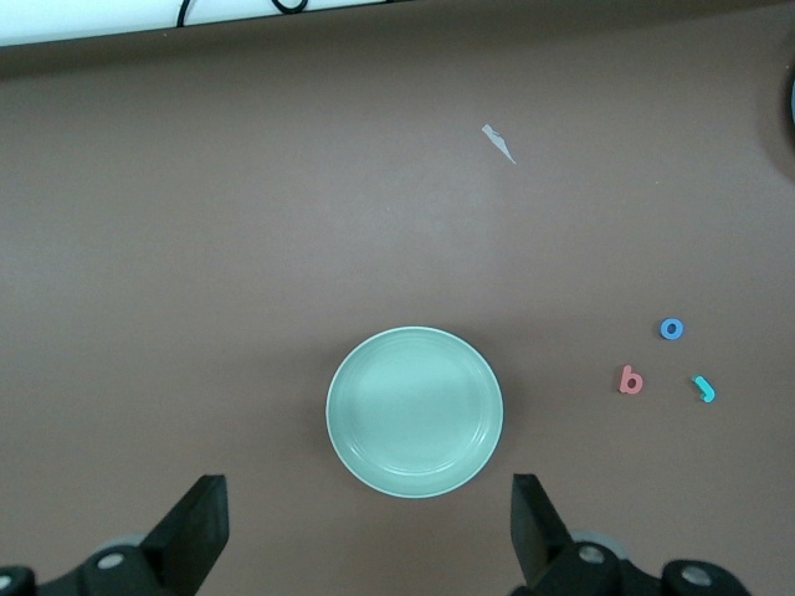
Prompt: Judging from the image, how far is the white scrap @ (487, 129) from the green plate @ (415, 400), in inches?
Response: 12.5 in

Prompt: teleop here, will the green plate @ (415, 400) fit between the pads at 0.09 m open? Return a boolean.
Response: false

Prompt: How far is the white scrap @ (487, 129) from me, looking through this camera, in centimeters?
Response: 53.6 cm

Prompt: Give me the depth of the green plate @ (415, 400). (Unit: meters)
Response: 0.558 m

